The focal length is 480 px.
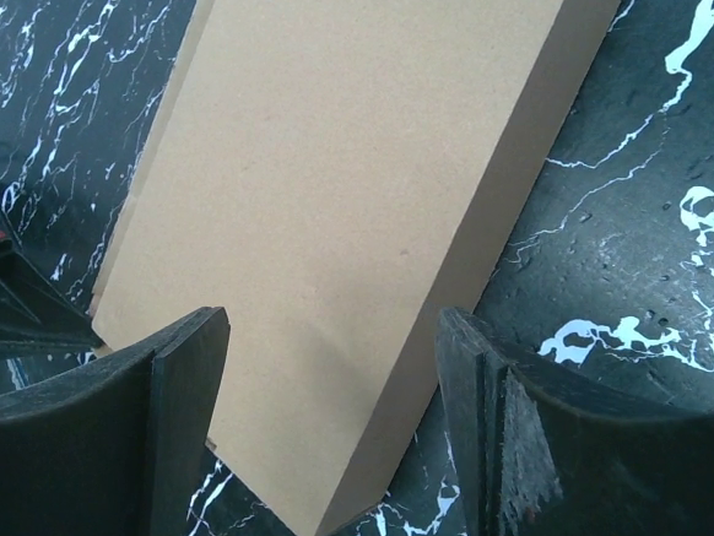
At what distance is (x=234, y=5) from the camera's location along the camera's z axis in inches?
9.61

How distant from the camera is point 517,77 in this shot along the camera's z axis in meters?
0.165

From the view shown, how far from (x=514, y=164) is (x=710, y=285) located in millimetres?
87

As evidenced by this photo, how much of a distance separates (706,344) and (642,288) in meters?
0.029

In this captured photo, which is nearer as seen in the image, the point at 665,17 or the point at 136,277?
the point at 665,17

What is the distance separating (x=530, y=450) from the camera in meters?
0.074

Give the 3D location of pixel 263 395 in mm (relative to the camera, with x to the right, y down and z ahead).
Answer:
(-40, 54, 206)

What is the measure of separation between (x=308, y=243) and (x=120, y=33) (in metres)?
0.342

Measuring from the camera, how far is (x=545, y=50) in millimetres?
165

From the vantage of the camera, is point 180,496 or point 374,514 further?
point 374,514

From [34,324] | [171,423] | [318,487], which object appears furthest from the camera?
[34,324]

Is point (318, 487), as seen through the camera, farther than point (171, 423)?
Yes

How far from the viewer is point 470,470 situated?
107mm

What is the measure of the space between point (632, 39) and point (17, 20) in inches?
24.33

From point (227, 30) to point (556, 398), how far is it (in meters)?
0.242

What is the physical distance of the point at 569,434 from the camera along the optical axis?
0.062 metres

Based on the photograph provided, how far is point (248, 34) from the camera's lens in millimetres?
237

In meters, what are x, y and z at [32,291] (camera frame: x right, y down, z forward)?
(-0.199, 0.014, 0.292)

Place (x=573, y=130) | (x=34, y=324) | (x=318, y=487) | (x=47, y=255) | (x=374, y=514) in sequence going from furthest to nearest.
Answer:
(x=47, y=255) → (x=34, y=324) → (x=374, y=514) → (x=573, y=130) → (x=318, y=487)

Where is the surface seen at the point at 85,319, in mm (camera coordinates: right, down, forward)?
(-171, 32, 300)

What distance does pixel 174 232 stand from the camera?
0.248 m

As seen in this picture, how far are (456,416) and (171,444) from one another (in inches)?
2.60

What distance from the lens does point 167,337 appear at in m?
0.111
